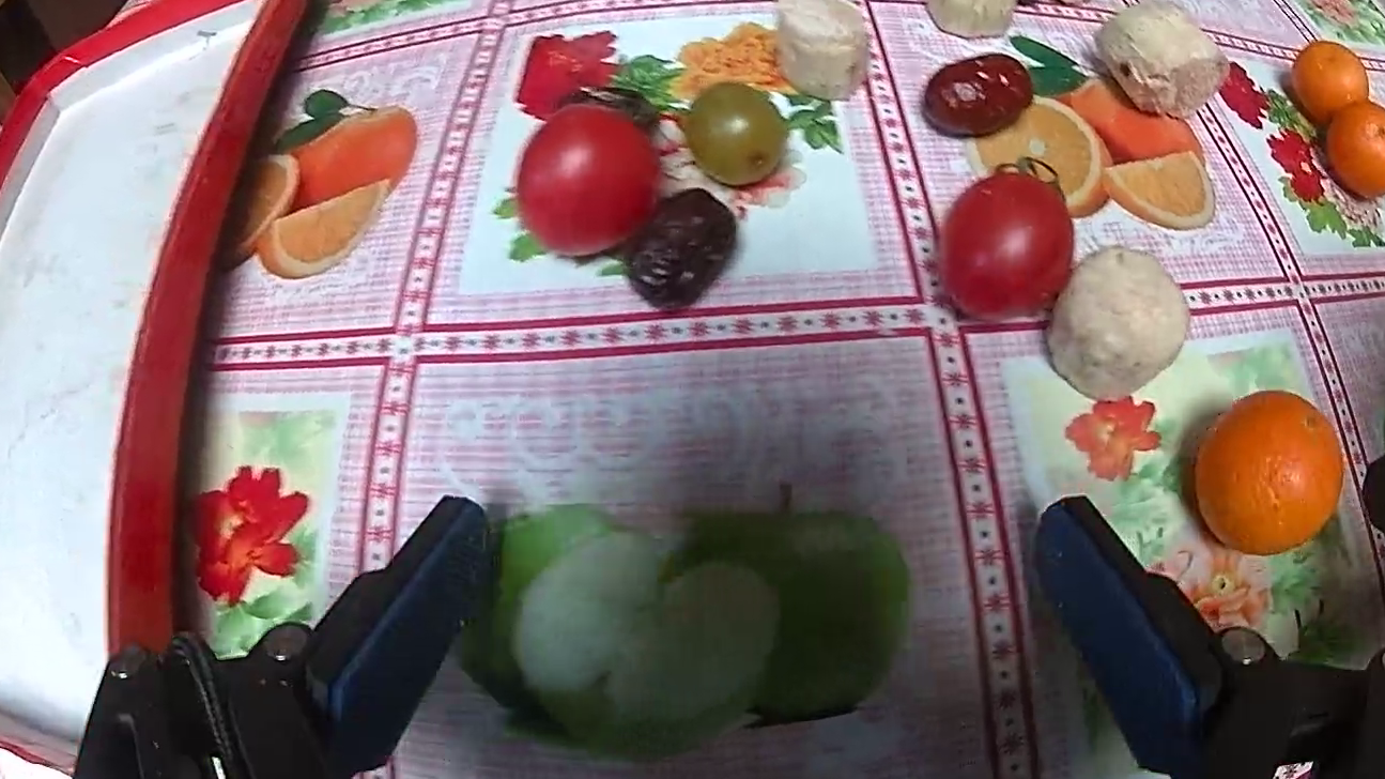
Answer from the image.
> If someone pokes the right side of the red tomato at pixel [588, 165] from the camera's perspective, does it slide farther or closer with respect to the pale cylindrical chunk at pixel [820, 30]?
farther
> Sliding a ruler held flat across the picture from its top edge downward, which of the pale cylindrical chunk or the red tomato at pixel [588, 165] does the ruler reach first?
the pale cylindrical chunk
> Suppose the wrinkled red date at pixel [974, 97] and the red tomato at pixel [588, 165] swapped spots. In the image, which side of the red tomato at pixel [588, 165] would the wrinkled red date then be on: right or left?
left
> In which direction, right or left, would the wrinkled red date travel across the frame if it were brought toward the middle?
left
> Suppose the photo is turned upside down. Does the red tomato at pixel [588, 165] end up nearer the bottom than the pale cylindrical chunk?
no
